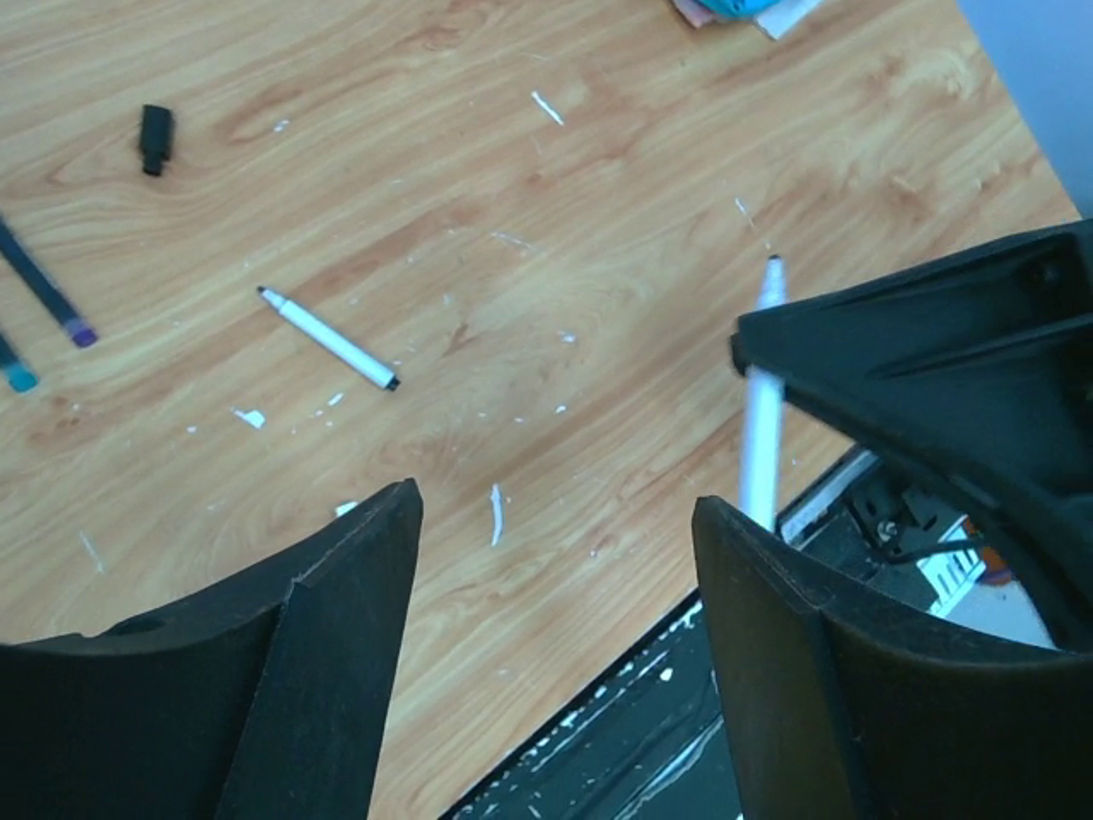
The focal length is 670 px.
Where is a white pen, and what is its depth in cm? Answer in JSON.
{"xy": [294, 315], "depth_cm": 34.5}
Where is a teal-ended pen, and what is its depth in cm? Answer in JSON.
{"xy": [21, 380], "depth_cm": 30.5}
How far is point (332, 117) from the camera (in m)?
0.368
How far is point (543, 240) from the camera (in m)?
0.401
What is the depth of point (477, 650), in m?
0.362
